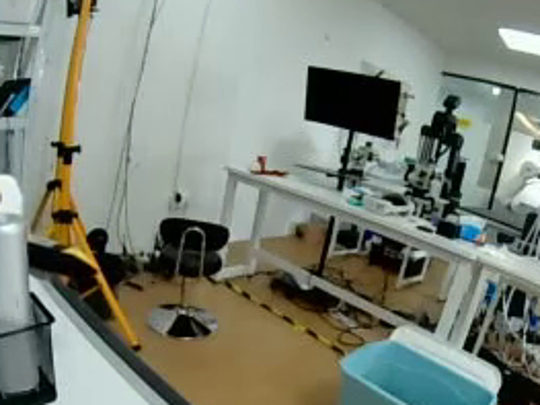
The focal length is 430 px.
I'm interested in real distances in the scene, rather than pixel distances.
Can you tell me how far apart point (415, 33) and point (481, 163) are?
1.911 m

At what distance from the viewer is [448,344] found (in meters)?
1.676

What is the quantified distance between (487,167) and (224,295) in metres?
4.249

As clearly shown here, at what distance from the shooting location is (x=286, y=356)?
2006 mm

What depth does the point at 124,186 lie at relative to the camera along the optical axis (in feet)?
8.929

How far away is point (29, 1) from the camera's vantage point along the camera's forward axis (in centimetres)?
157.4

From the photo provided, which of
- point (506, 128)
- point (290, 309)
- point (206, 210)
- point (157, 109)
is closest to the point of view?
point (290, 309)

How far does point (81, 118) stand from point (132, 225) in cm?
81.9

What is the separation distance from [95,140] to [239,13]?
56.55 inches

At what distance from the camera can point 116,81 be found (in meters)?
2.516

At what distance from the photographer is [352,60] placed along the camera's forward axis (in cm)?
413.4

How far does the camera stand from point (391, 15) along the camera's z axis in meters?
4.451

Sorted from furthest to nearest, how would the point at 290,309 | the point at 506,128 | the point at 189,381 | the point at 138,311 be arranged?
the point at 506,128 → the point at 290,309 → the point at 138,311 → the point at 189,381

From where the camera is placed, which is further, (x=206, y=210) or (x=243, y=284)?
(x=206, y=210)

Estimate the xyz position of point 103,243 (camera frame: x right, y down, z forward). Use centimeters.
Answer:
(-83.4, 18.3, 205.4)

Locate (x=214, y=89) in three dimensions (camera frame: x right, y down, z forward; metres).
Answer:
(-0.405, -0.832, 3.080)

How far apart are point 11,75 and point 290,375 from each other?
79.66 inches

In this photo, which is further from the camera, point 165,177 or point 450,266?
point 450,266

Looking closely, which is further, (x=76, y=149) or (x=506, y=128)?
(x=506, y=128)

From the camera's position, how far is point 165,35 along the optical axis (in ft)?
8.801

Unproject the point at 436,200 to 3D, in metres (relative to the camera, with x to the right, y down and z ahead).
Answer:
(1.163, -0.040, 2.894)

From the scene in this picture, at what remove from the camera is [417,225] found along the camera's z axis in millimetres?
1940

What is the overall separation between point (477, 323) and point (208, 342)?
5.450 ft
